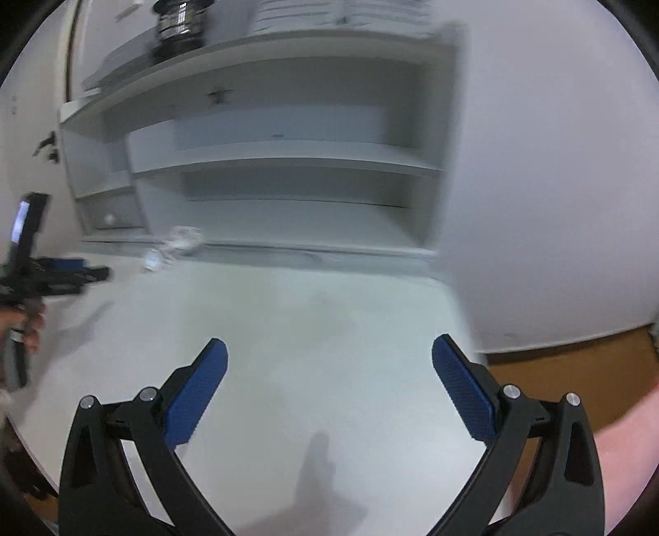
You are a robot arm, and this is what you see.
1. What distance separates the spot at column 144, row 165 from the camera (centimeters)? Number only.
32.1
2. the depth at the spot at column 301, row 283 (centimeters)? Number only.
30.1
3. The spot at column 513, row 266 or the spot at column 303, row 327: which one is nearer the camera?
spot at column 303, row 327
